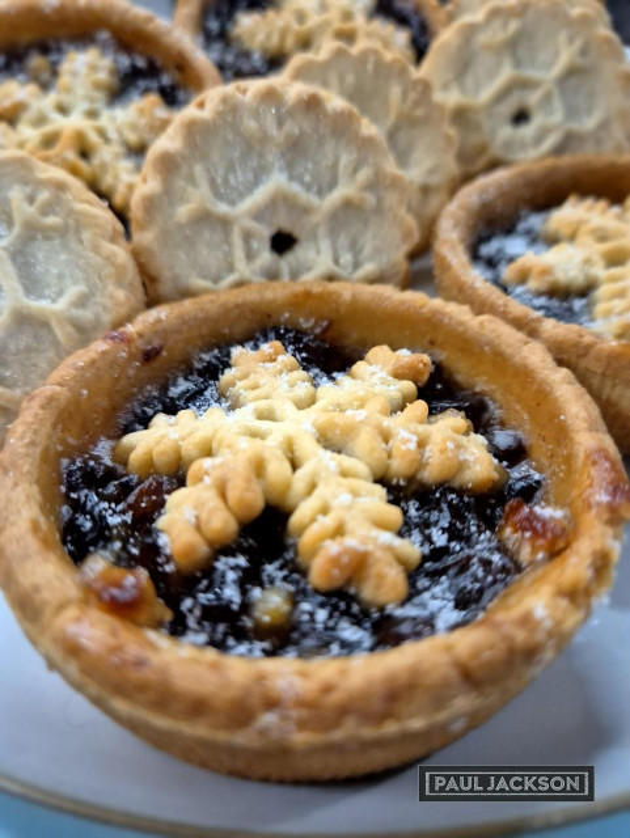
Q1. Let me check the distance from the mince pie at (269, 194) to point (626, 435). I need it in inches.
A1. 3.9 inches.

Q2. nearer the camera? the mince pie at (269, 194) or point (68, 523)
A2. Point (68, 523).

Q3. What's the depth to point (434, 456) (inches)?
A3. 9.2 inches.

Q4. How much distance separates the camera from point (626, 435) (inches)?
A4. 10.9 inches.

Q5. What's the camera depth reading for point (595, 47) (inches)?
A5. 13.8 inches.

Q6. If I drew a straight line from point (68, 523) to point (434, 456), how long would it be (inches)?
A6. 2.7 inches.

